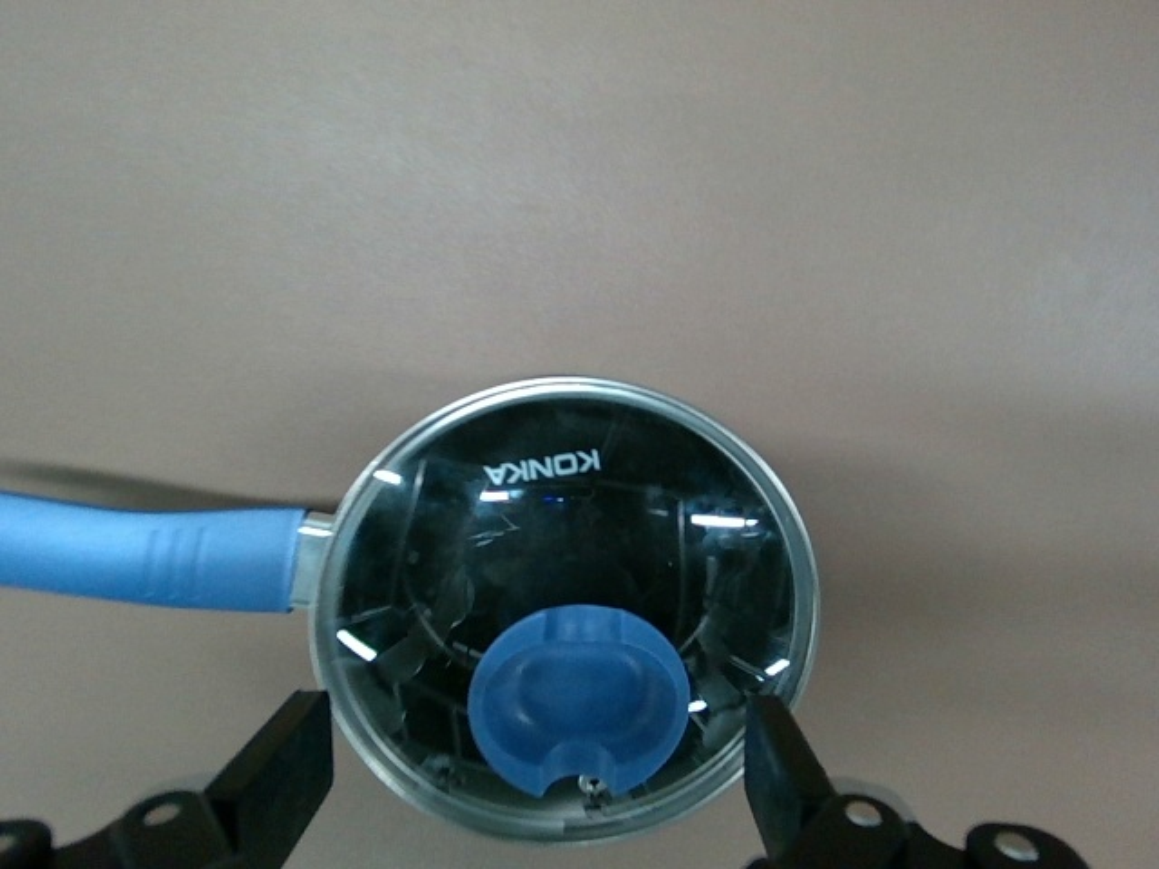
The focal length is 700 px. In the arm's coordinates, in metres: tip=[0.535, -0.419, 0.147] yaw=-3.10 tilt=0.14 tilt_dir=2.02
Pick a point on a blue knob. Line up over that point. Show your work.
Blue knob: pixel (580, 696)
Spot straight below the gripper: (541, 658)
Error right in the image: about 0.010 m
Error up in the image: about -0.012 m
Image right, in the arm's axes = (cos(yaw), sin(yaw)) = (cos(-3.10), sin(-3.10)) = (-0.999, -0.042)
Image up, in the arm's axes = (-sin(yaw), cos(yaw)) = (0.042, -0.999)
Move = error right * image right + error up * image up = 0.010 * (-0.999, -0.042) + (-0.012) * (0.042, -0.999) = (-0.010, 0.012) m
Target = tip + move = (0.535, -0.419) + (-0.010, 0.012) = (0.525, -0.407) m
Length of the move = sqrt((-0.010)^2 + 0.012^2) = 0.016 m
Already lined up (within 0.02 m)? 0.016 < 0.02, so yes
